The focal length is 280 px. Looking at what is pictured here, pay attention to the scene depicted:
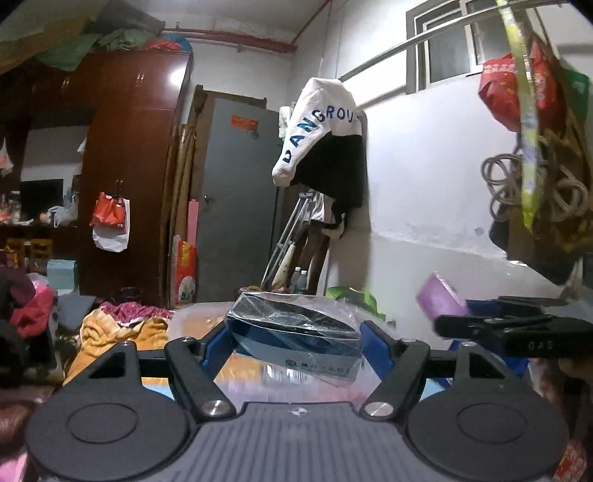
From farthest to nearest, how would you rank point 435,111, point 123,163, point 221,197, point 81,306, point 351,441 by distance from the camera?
point 221,197, point 123,163, point 81,306, point 435,111, point 351,441

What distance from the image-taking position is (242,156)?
2517 millimetres

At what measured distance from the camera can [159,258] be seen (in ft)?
6.99

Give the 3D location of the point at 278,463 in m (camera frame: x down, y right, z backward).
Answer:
(0.041, -0.004, -0.046)

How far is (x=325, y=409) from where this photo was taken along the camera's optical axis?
0.06 meters

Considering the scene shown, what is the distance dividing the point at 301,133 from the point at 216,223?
65.29 inches

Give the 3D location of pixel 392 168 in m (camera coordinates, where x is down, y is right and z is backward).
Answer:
(-0.436, 0.431, -1.173)

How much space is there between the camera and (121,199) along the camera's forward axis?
1.89m

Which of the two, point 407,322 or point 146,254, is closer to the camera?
point 407,322

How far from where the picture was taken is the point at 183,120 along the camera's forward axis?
2367mm

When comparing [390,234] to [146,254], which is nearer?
[390,234]

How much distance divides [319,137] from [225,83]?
2110 mm

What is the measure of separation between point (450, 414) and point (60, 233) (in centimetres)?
267.4

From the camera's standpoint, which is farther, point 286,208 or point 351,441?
point 286,208

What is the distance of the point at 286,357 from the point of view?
0.13 meters

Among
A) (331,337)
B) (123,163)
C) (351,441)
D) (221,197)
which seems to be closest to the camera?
(351,441)

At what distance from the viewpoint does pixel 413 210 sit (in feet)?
3.47

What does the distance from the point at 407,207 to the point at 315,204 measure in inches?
25.32

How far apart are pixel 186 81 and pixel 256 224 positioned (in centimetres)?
165.0

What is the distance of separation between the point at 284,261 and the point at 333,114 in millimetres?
1033

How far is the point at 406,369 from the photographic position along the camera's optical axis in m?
0.08

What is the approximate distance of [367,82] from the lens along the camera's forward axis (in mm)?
1311

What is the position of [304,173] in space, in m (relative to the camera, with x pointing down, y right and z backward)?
(-0.409, 0.027, -1.229)
